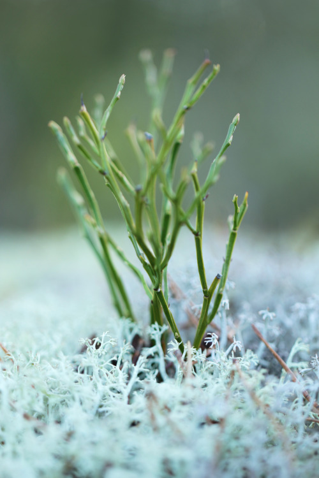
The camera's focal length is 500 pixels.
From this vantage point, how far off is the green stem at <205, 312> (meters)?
Looks like 0.163m.
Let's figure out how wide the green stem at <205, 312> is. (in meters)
Somewhere near 0.002m.
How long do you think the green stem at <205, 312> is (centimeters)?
Somewhere around 2.5cm.
